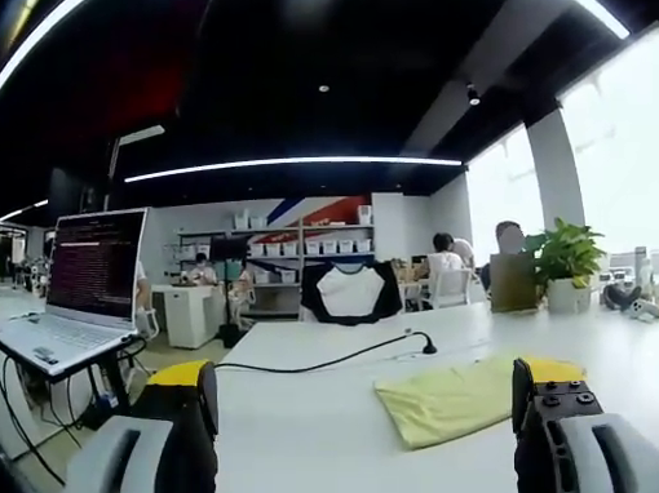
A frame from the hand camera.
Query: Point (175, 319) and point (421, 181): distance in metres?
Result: about 5.05 m
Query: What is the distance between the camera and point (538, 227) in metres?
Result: about 2.54 m
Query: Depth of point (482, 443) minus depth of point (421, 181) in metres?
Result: about -5.04 m
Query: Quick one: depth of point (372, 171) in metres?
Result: about 4.86 m
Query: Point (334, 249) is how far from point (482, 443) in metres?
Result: about 5.09 m
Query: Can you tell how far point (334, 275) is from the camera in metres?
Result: about 1.33 m
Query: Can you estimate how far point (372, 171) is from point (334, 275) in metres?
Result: about 3.93 m
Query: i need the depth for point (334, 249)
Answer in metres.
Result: about 5.31 m
